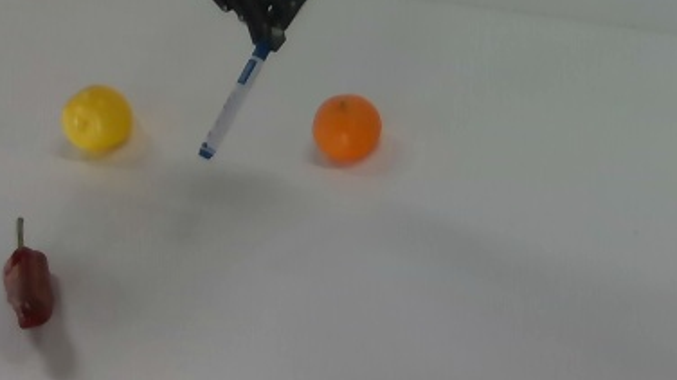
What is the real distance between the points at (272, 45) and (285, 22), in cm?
5.4
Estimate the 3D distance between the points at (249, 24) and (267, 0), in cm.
4.6
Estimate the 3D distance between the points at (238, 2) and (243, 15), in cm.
2.4
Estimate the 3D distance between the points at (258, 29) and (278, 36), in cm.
2.8
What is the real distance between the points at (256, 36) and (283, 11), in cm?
7.7
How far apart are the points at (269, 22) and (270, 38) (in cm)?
2.8
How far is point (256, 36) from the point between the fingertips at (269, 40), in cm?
1.5
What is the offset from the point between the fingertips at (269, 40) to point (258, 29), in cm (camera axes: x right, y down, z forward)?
-0.9, -1.1, -1.1
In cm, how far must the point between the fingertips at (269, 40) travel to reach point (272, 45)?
1.9
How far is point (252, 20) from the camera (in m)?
1.10
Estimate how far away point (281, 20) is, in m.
1.07
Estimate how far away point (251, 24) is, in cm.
110.2
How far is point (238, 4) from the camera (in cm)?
107.2
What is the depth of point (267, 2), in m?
1.07
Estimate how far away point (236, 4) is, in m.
1.07
